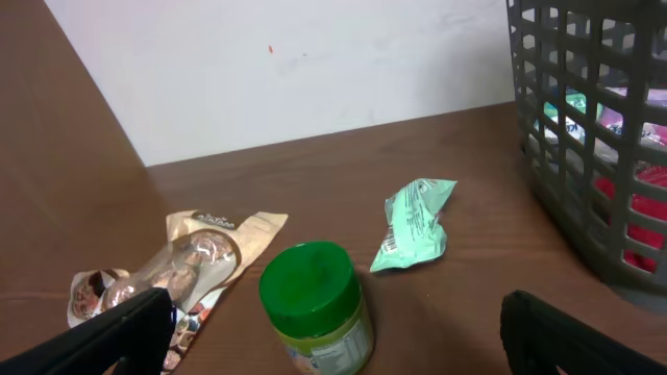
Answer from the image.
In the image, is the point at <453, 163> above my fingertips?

Yes.

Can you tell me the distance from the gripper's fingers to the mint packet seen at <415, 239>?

21.0 centimeters.

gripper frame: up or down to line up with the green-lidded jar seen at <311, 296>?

Down.

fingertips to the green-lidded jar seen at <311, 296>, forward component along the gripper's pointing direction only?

9.1 centimeters.

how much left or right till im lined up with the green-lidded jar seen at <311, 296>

Left by 1.5 centimeters.

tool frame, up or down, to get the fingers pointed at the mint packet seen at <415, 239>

Down.

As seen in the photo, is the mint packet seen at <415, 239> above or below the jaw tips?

Above.

